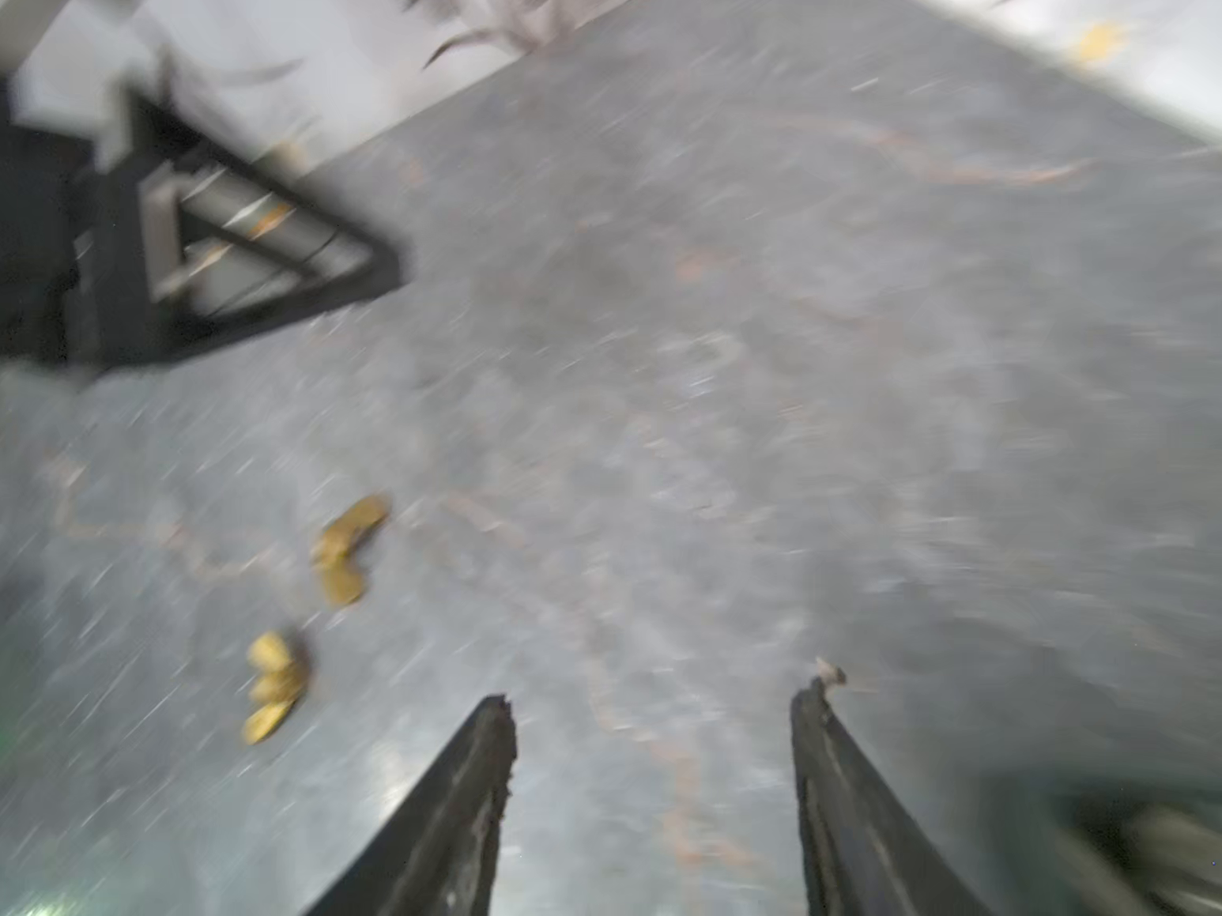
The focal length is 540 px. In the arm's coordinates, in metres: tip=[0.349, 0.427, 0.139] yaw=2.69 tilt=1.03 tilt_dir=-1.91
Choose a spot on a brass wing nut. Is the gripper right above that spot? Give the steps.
Brass wing nut: pixel (343, 582)
Spot straight below the gripper: (694, 762)
Error right in the image ~ -0.162 m
Error up in the image ~ 0.067 m
Image right, in the arm's axes = (cos(yaw), sin(yaw)) = (cos(2.69), sin(2.69)) = (-0.900, 0.436)
Image up, in the arm's axes = (-sin(yaw), cos(yaw)) = (-0.436, -0.900)
Move = error right * image right + error up * image up = -0.162 * (-0.900, 0.436) + 0.067 * (-0.436, -0.900) = (0.117, -0.131) m
Target = tip + move = (0.349, 0.427) + (0.117, -0.131) = (0.466, 0.296) m
Distance to move = sqrt(0.117**2 + (-0.131)**2) = 0.176 m
Lined up (within 0.02 m)? 0.176 >= 0.02, so no
